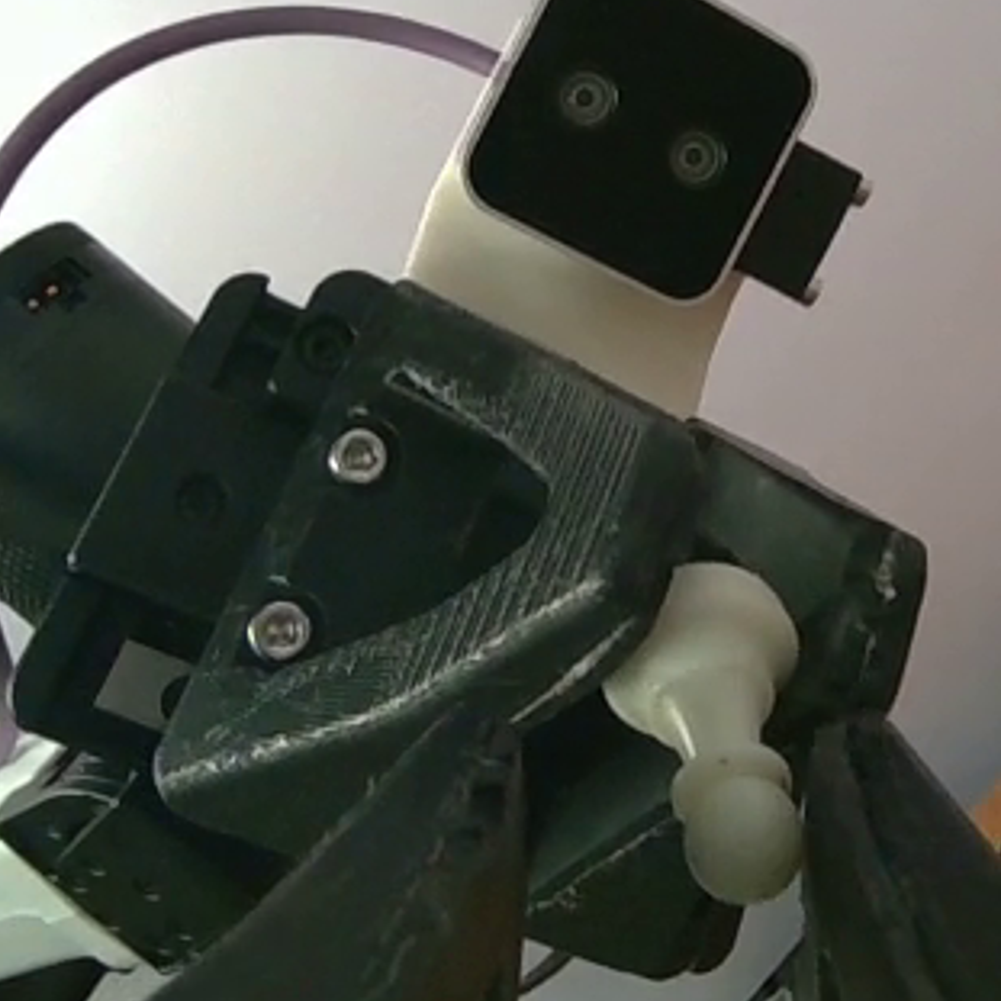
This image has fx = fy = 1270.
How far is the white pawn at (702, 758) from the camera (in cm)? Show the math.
Real span: about 2.3 cm
Endpoints: (699, 564), (705, 889)
Span in pixels = sqrt((705 - 699)^2 + (889 - 564)^2) = 325 px
Depth = focal length * real span / span in pixels = 1270 * 2.3 / 325 = 9.0 cm
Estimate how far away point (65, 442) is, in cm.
21.5
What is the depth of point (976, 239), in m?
0.676
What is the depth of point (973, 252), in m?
0.676
